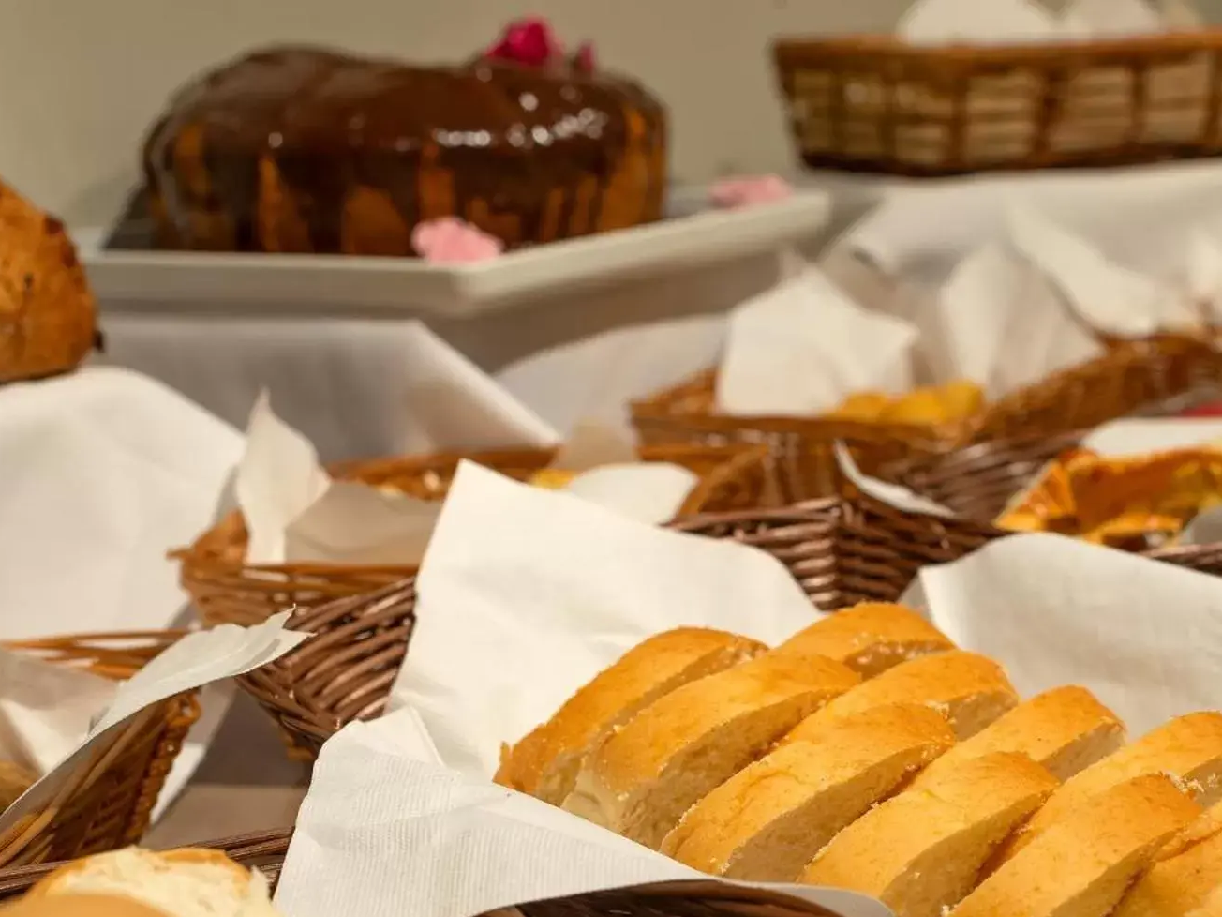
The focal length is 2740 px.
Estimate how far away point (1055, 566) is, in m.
0.94
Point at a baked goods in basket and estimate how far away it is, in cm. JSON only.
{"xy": [1016, 816], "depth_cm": 76.3}
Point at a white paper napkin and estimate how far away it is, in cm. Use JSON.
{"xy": [1057, 634], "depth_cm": 93.6}
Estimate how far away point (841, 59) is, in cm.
160.1
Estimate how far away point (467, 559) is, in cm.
93.2
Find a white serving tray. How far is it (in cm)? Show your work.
Position in the image: (440, 281)
Opposite edges: (97, 293), (828, 219)
Size in pixels = √((828 - 97)² + (293 - 219)²) = 735 px
Actual size ≈ 32.1 cm
Depth = focal length · actual size / size in pixels = 2740 · 32.1 / 735 = 119.7 cm
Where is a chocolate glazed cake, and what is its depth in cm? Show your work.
Position in the image: (401, 154)
Opposite edges: (146, 161), (663, 142)
Size in pixels = √((663 - 146)² + (161 - 142)²) = 517 px
Actual size ≈ 22.4 cm
Depth = focal length · actual size / size in pixels = 2740 · 22.4 / 517 = 118.7 cm
